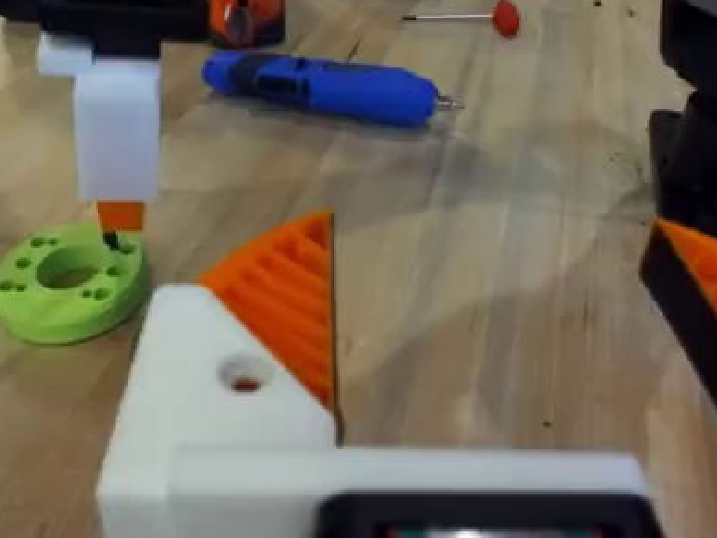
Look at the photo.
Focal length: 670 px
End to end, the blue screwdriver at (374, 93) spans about nine inches.
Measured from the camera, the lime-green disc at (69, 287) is sixteen inches away.
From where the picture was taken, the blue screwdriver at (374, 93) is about twenty-one inches away.
